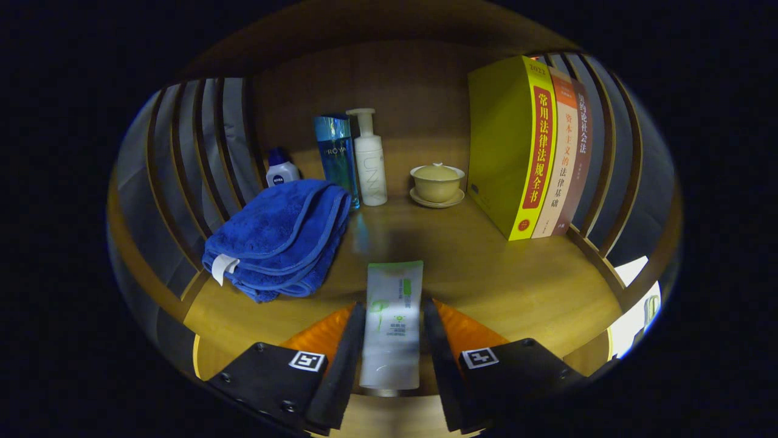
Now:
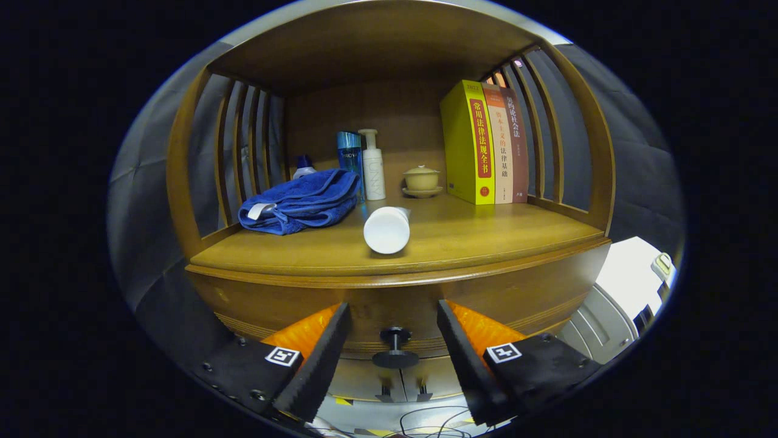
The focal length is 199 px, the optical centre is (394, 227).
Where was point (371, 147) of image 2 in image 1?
[366, 134]
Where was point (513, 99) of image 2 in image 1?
[585, 97]
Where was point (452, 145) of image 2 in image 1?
[484, 139]
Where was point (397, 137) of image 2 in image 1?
[404, 116]
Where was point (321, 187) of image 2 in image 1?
[291, 234]
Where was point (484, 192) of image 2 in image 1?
[522, 226]
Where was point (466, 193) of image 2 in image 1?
[497, 215]
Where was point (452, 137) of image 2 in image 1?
[488, 128]
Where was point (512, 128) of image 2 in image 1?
[580, 140]
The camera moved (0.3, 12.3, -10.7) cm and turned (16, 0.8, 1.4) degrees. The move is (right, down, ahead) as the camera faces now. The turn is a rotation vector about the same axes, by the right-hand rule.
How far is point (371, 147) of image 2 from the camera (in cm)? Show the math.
Match in image 1: (366, 134)
Lens distortion: too large to triangulate
Depth by eye ≈ 40.7 cm
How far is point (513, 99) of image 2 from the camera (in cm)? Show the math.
Match in image 1: (585, 97)
Lens distortion: too large to triangulate
Depth by eye ≈ 25.2 cm
